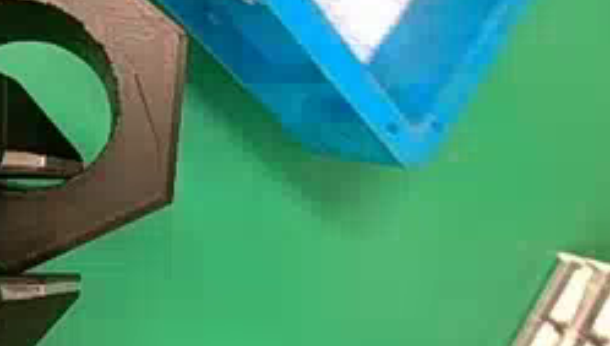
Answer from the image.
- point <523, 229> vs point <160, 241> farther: point <523, 229>
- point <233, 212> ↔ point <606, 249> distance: 20 inches
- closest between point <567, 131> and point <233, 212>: point <233, 212>
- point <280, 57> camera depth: 12 inches
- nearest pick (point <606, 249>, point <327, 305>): point <327, 305>
